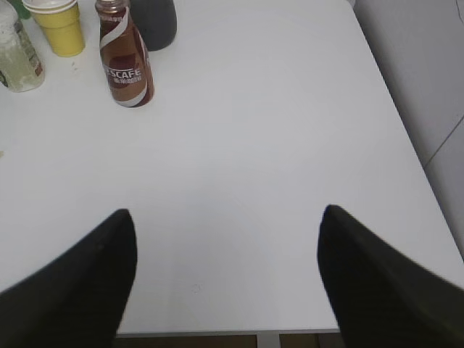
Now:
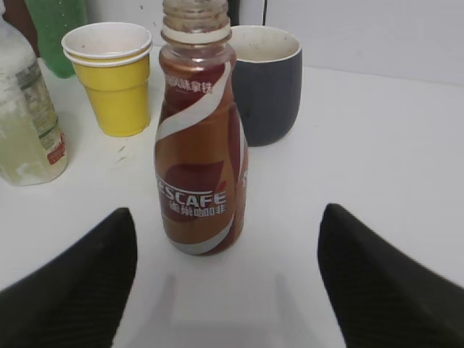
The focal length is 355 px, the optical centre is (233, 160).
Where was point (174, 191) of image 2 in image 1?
[115, 71]
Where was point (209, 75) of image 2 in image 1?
[120, 13]
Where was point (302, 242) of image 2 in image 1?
[185, 94]
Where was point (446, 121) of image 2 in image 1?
[266, 20]
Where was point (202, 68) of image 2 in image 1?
[116, 11]
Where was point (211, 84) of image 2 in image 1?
[121, 17]
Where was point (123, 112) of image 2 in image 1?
[68, 40]
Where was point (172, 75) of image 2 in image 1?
[103, 15]
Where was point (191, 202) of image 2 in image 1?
[124, 76]
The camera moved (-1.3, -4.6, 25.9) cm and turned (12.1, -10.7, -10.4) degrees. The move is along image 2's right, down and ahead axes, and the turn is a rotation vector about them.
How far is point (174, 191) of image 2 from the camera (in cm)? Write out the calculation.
In image 1: (115, 71)
Lens distortion: small
Without the rotation = (115, 71) rotated by (-12.1, 10.7, 10.4) degrees = (198, 137)
Disparity in y = 137 - 191 = -54 px
Pixels from centre = 137 - 160 = -23 px
Depth = (focal length * move down - pixels from centre * move ahead) / disparity = (355 * (-4.6) - (-23) * 25.9) / (-54) = (-1633 - (-595.7)) / (-54) = -1037.3 / (-54) = 19.2 cm
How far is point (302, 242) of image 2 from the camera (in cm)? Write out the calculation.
In image 1: (185, 94)
Lens distortion: small
Without the rotation = (185, 94) rotated by (-12.1, 10.7, 10.4) degrees = (257, 168)
Disparity in y = 168 - 242 = -74 px
Pixels from centre = 168 - 160 = 8 px
Depth = (focal length * move down - pixels from centre * move ahead) / disparity = (355 * (-4.6) - 8 * 25.9) / (-74) = (-1633 - 207.2) / (-74) = -1840.2 / (-74) = 24.9 cm
